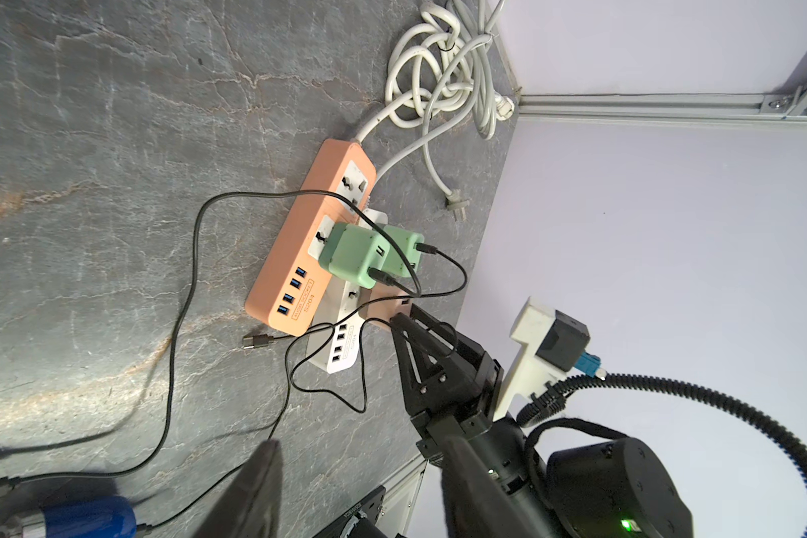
The pale green cube-shaped adapter near x=356, y=248: how far in front of the fingers, along the direction the hand points?
about 182 millimeters
am I lined up on the pale green cube-shaped adapter near x=356, y=248 to within 46 millimeters
(yes/no)
yes
